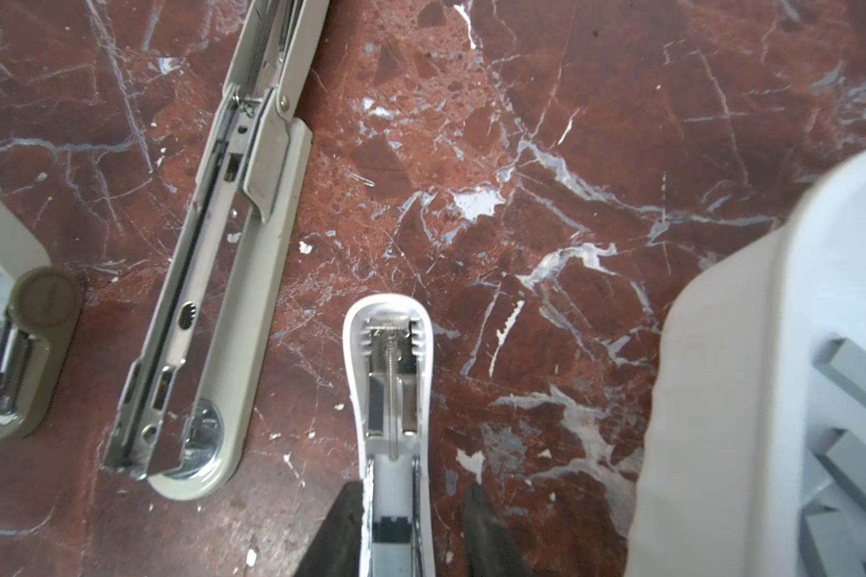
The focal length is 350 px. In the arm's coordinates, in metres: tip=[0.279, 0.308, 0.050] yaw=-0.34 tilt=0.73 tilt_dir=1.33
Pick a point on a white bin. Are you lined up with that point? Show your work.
White bin: pixel (730, 388)
Where the gripper would land if lowered straight down: (409, 481)
Gap right in the image ≈ 0.084 m
Gap up in the image ≈ 0.026 m
Image right, in the arm's axes = (cos(yaw), sin(yaw)) = (cos(-0.34), sin(-0.34)) = (0.943, -0.333)
Image up, in the arm's axes = (-sin(yaw), cos(yaw)) = (0.333, 0.943)
Move = gap right * image right + gap up * image up = 0.084 * (0.943, -0.333) + 0.026 * (0.333, 0.943) = (0.088, -0.003) m
Target = tip + move = (0.279, 0.308) + (0.088, -0.003) = (0.367, 0.305) m
Distance to move = sqrt(0.088^2 + (-0.003)^2) = 0.088 m
Lined up (within 0.02 m)? 0.088 >= 0.02, so no
